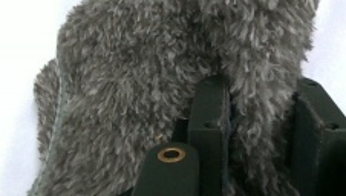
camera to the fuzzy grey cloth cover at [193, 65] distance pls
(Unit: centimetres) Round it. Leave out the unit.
11
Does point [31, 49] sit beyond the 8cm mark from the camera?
Yes.
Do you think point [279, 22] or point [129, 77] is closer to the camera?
point [279, 22]
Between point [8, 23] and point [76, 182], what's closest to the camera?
point [76, 182]
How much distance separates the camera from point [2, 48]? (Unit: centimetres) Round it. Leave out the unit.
20
